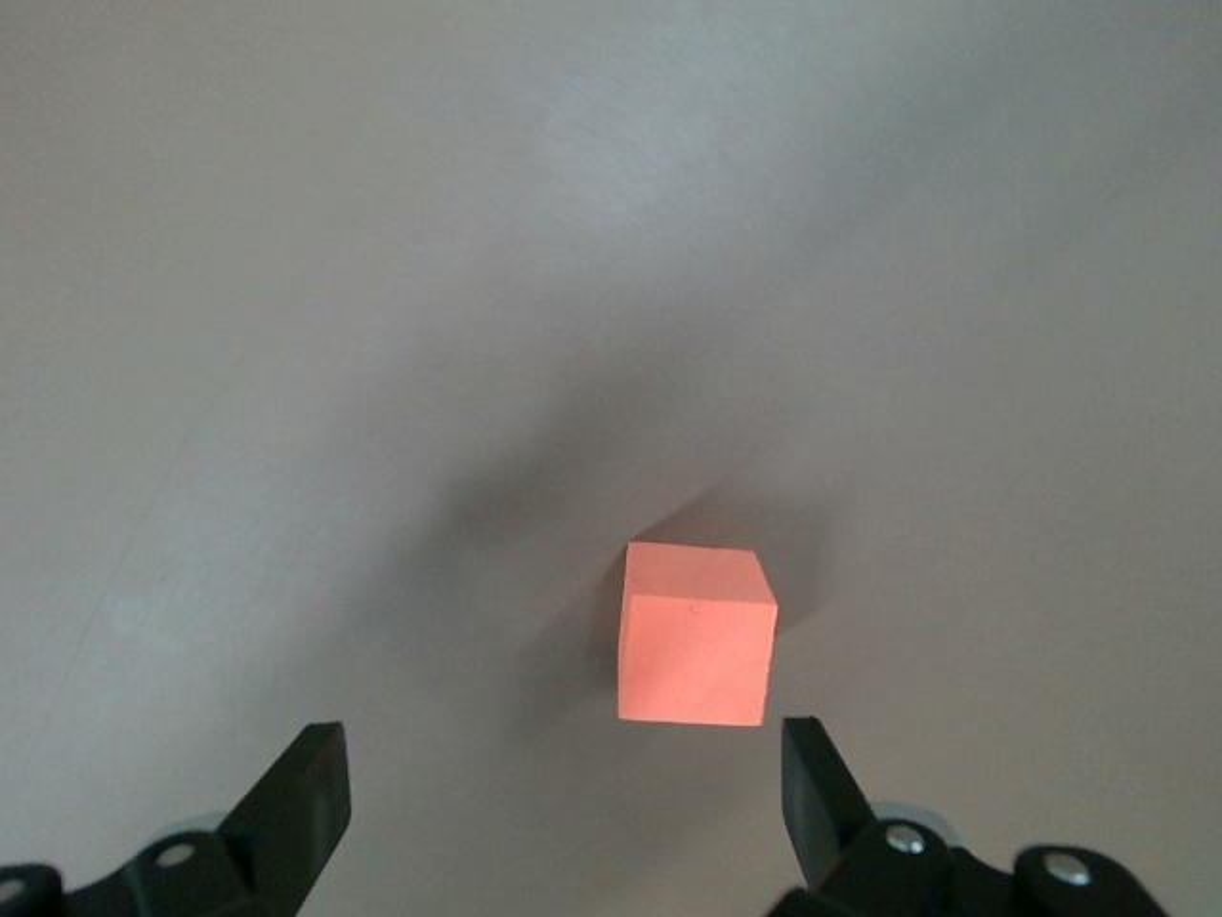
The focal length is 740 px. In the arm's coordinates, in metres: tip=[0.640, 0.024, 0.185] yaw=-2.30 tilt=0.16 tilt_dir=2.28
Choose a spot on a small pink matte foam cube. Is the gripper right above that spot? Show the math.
Small pink matte foam cube: at (697, 619)
Where the gripper would land: (596, 479)
Offset right in the image ≈ 0.044 m
Offset up in the image ≈ -0.048 m
Image right, in the arm's axes = (cos(yaw), sin(yaw)) = (cos(-2.30), sin(-2.30)) = (-0.666, -0.746)
Image up, in the arm's axes = (-sin(yaw), cos(yaw)) = (0.746, -0.666)
Move = offset right · image right + offset up · image up = 0.044 · (-0.666, -0.746) + (-0.048) · (0.746, -0.666) = (-0.065, -0.001) m
Target = tip + move = (0.640, 0.024) + (-0.065, -0.001) = (0.575, 0.023) m
Distance to move = √((-0.065)² + (-0.001)²) = 0.065 m
Lined up (within 0.02 m)? 0.065 ≥ 0.02, so no
